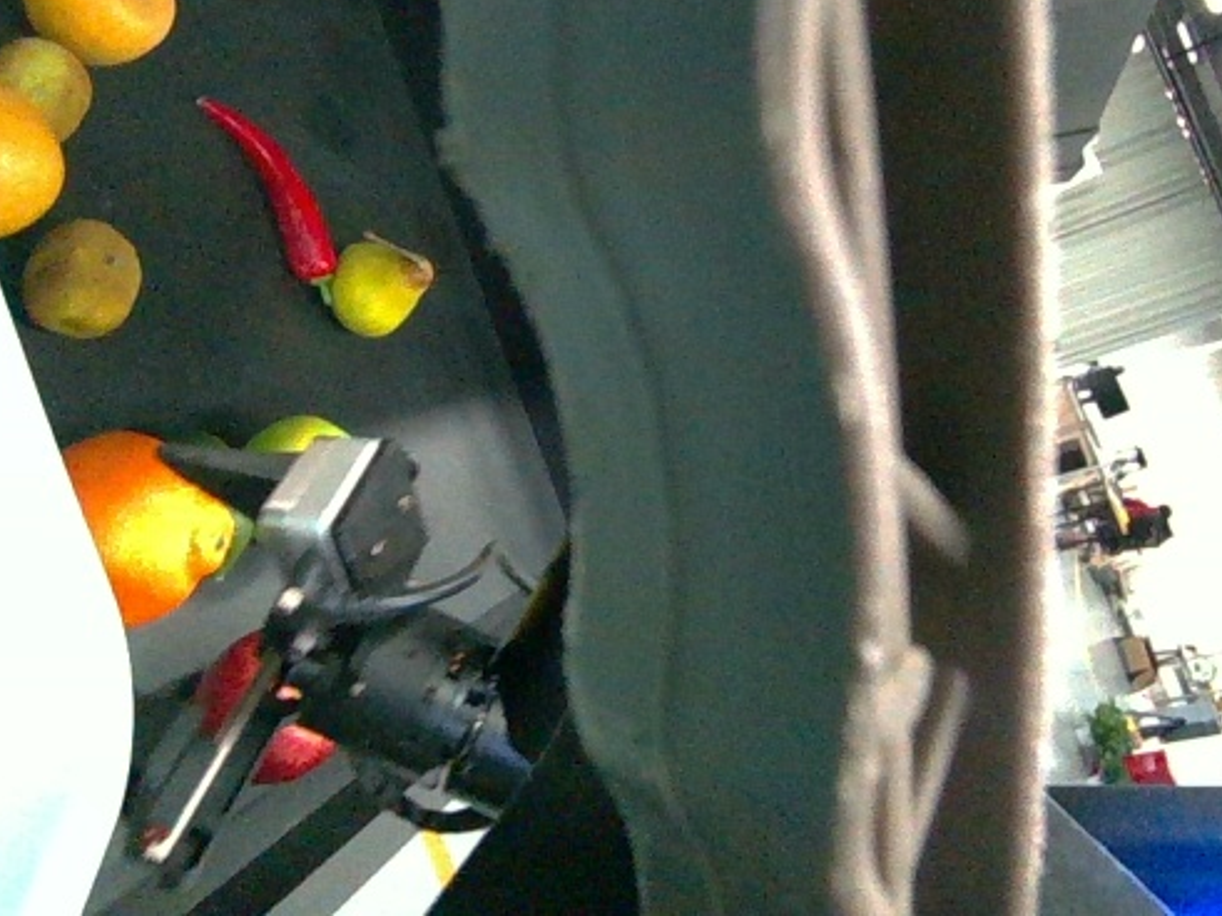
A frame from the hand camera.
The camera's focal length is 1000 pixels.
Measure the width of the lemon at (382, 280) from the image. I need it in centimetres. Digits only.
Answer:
6.2
